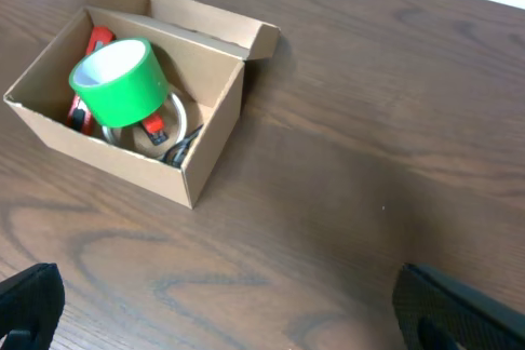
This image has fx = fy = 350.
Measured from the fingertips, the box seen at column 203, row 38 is 31.7cm away.
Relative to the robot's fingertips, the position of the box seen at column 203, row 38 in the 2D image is higher.
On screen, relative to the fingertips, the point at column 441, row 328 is lower.
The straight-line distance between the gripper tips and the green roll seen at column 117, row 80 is 27.0cm.
